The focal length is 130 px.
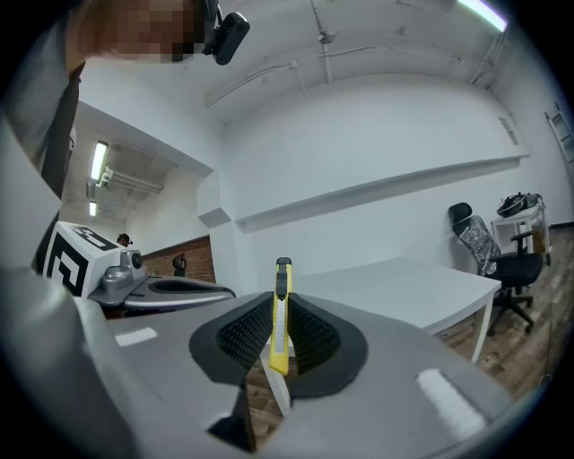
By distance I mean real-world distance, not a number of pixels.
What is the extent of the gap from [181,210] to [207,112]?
5.221 ft

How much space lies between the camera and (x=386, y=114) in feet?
3.430

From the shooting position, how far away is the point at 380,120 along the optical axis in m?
1.065

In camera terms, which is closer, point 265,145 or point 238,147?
point 265,145

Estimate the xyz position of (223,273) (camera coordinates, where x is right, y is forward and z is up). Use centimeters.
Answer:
(-71.3, 144.8, -56.4)

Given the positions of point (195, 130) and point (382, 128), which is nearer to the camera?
point (382, 128)

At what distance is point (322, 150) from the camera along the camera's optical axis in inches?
49.03

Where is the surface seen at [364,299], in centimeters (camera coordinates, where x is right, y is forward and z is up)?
(63.8, 92.1, -60.1)

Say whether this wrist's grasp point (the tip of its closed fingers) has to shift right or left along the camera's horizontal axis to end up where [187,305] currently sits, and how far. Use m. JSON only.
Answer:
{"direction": "left", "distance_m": 0.081}

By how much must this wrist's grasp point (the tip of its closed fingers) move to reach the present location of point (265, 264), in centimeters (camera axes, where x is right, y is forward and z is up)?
(-22.1, 138.1, -38.4)

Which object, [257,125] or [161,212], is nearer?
[257,125]

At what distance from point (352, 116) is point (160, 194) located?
3785 millimetres

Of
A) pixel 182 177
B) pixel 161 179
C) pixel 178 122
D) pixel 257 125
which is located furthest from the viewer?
pixel 161 179

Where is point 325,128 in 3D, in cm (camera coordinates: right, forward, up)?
(43.2, 125.7, 104.8)

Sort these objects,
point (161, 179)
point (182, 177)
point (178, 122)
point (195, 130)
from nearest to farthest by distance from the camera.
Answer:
point (178, 122), point (195, 130), point (182, 177), point (161, 179)

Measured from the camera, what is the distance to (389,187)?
1130 mm

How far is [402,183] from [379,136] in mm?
524

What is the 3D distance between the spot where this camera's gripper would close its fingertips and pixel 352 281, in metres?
1.168

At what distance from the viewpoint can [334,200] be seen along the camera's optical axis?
1.307m

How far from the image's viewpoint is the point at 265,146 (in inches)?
57.73

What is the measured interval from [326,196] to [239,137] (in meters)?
1.447

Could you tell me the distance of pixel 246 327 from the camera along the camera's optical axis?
7.0cm

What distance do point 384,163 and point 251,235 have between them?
5.217 feet

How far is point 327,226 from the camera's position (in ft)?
4.280

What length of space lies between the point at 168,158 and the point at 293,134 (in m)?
1.402

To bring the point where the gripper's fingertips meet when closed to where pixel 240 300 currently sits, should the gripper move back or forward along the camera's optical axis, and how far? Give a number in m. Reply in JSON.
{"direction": "back", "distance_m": 0.019}

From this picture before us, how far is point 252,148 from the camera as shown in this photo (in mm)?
1529
